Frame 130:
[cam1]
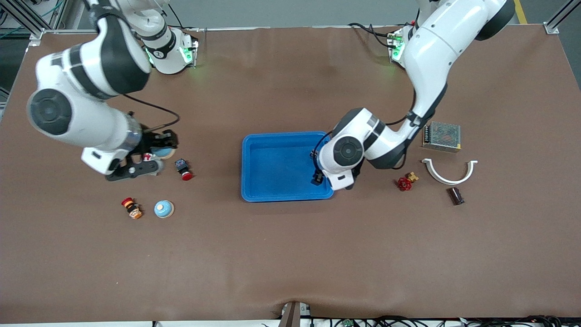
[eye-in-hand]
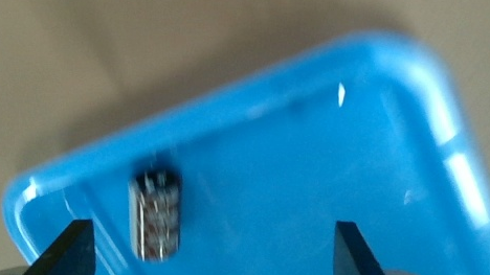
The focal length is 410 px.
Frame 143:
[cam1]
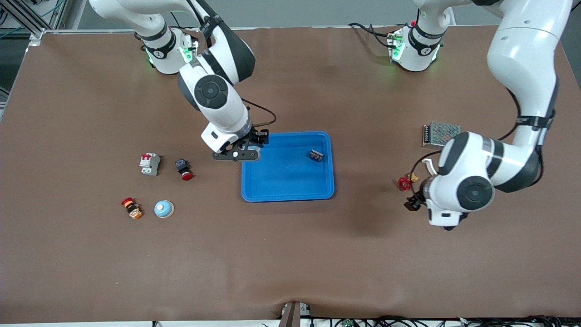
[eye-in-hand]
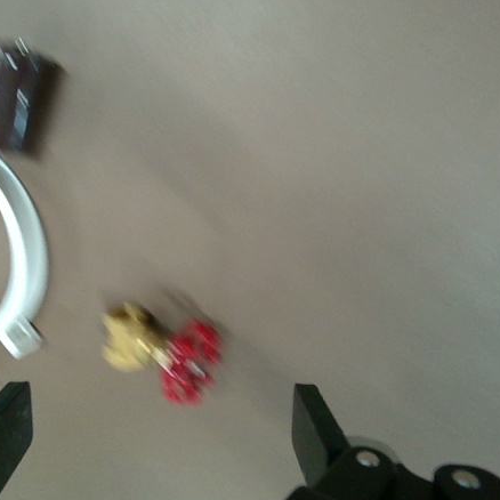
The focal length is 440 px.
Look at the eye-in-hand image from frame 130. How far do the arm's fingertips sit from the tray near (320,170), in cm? 8.3 cm
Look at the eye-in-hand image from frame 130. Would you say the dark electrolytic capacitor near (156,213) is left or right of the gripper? left
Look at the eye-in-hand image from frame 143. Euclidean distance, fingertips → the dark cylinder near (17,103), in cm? 19.6 cm
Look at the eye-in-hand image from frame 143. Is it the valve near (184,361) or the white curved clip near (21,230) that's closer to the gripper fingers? the valve
